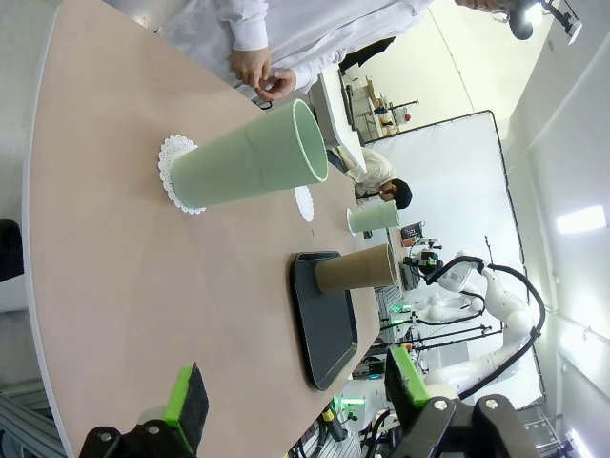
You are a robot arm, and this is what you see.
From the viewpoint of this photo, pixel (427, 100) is 453.9 cm away.
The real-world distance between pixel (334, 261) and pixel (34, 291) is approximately 57.6 cm.
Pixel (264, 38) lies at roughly 62.0 cm from the camera.
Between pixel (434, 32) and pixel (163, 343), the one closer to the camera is pixel (163, 343).
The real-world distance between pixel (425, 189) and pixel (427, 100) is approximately 185.5 cm.
